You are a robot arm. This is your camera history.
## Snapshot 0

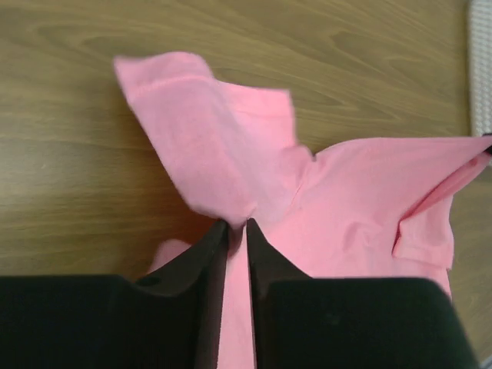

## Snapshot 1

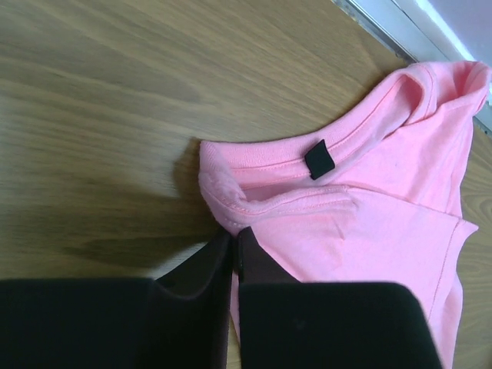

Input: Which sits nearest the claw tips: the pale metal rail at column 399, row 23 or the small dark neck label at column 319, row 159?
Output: small dark neck label
